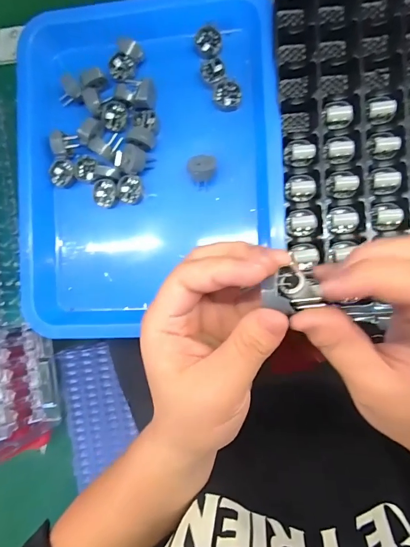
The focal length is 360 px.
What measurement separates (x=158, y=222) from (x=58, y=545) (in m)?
0.30

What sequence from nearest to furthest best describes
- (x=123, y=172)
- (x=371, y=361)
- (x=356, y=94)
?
1. (x=371, y=361)
2. (x=356, y=94)
3. (x=123, y=172)

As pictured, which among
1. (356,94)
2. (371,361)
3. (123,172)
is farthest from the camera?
(123,172)

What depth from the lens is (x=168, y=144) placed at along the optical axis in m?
0.38

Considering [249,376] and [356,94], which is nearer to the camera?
[249,376]

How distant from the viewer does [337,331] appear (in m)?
0.18

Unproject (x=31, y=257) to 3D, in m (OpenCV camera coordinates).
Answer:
(-0.177, -0.017, 0.371)

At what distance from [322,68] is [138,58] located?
18.2 centimetres

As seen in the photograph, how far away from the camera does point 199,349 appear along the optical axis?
0.20 m

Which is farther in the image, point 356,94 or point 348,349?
point 356,94

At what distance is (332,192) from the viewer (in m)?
0.34

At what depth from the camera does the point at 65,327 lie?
0.37 metres

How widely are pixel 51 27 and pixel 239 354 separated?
390 millimetres

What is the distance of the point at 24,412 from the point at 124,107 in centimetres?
33.0

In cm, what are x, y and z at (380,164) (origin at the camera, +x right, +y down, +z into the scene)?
(16.1, -10.0, 33.4)

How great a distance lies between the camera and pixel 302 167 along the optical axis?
350 millimetres

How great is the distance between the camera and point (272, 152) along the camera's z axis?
1.104 ft

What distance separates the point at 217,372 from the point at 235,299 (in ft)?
0.19

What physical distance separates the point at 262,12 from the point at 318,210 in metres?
0.20

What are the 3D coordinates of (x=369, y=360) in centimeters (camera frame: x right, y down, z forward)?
(8.2, 4.3, 18.1)

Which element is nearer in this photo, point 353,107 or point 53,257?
point 353,107

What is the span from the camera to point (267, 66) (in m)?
0.34

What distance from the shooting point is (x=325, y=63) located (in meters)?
0.33
